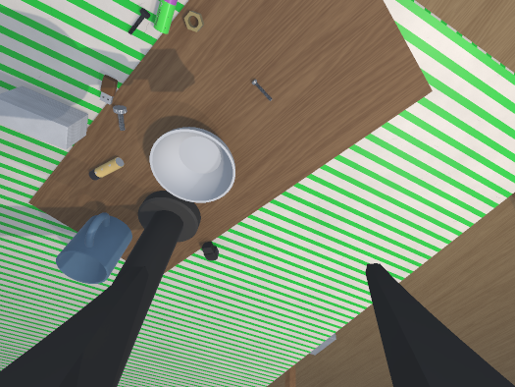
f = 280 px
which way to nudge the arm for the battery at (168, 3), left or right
Left, that's it.
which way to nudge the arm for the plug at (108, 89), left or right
Left, that's it.
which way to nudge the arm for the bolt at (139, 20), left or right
Left, that's it.
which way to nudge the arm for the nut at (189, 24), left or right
Left, that's it.
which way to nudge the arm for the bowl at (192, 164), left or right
Left, that's it.
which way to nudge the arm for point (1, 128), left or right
Left, that's it.
